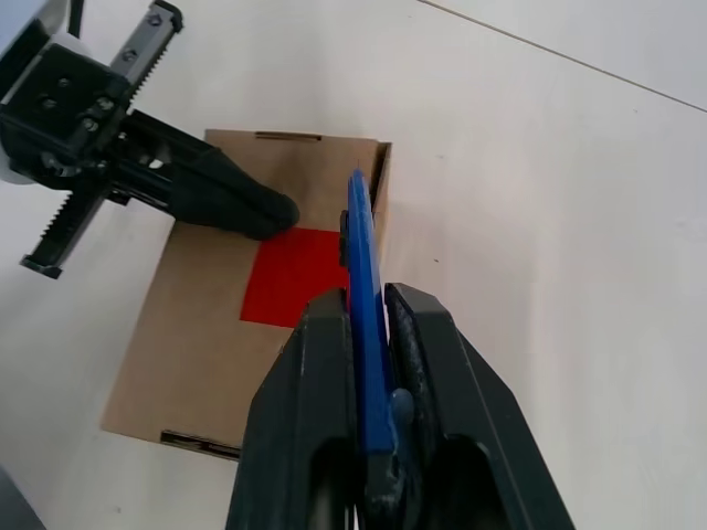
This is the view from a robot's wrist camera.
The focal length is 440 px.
proximity winner the spot at (x=126, y=83) vs the spot at (x=546, y=71): The spot at (x=126, y=83)
the spot at (x=451, y=220) range from camera: 9.8 in
the spot at (x=419, y=257) distance to camera: 9.5 in
more distant: the spot at (x=410, y=252) or the spot at (x=173, y=278): The spot at (x=410, y=252)
the spot at (x=31, y=512) range from camera: 8.4 in
